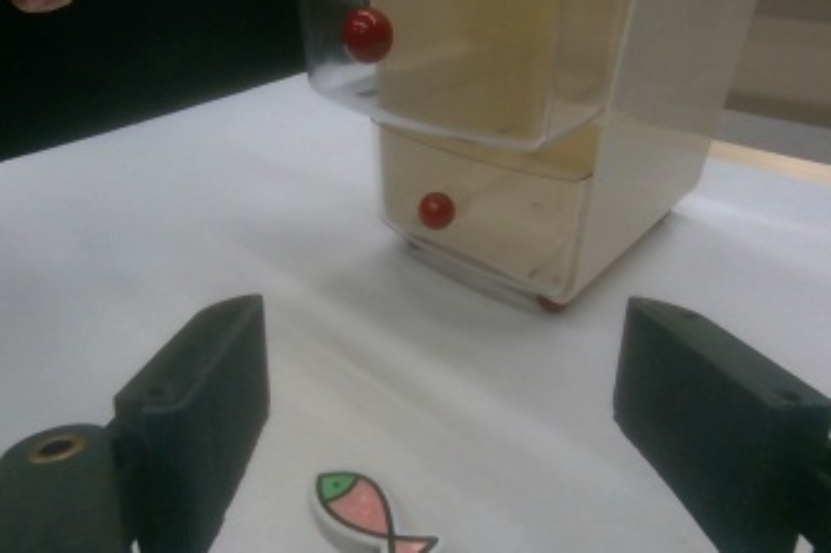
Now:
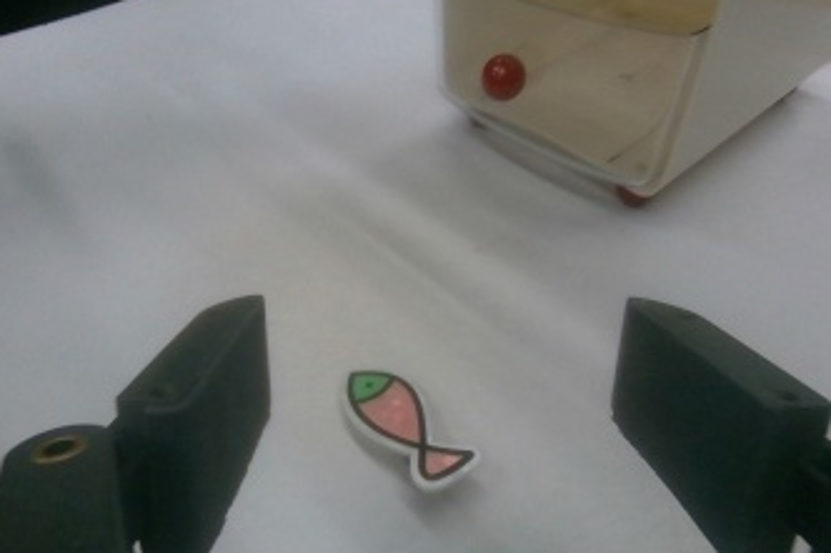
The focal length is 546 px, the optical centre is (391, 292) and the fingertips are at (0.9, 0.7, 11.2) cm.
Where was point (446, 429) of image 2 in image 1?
[411, 520]
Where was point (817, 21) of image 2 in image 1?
[677, 157]
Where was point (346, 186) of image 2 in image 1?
[300, 303]
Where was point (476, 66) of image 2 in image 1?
[413, 201]
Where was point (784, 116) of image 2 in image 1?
[664, 234]
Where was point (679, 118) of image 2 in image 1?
[580, 240]
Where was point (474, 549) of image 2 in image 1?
out of view
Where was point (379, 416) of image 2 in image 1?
[348, 513]
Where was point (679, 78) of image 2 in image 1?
[576, 210]
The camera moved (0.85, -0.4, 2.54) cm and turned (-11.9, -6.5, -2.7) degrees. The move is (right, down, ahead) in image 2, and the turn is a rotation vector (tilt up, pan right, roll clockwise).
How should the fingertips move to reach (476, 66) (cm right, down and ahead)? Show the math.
Same point in image 1: (413, 201)
Lens distortion: small, but the shift is too small to rely on once the turn is undone
Depth by eye ≈ 23.5 cm
Right of the camera = (x - centre x) × depth / focal length = (476 - 391) × 23.5 / 546 = 3.7 cm
Down from the camera = (y - centre y) × depth / focal length = (66 - 292) × 23.5 / 546 = -9.7 cm
From the fingertips = (right, down, depth) - fingertips = (3.7, -9.7, 23.5) - (0.9, 0.7, 11.2) = (2.8, -10.4, 12.3) cm
If I closed now, would that point be between the fingertips? no
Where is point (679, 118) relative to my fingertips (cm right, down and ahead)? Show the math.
Same point in image 1: (580, 240)
Lens distortion: small, but the shift is too small to rely on once the turn is undone
Depth by eye ≈ 18.9 cm
Right of the camera = (x - centre x) × depth / focal length = (679 - 391) × 18.9 / 546 = 10.0 cm
Down from the camera = (y - centre y) × depth / focal length = (118 - 292) × 18.9 / 546 = -6.0 cm
From the fingertips = (right, down, depth) - fingertips = (10.0, -6.0, 18.9) - (0.9, 0.7, 11.2) = (9.1, -6.7, 7.7) cm
If I closed now, would that point be between the fingertips? no
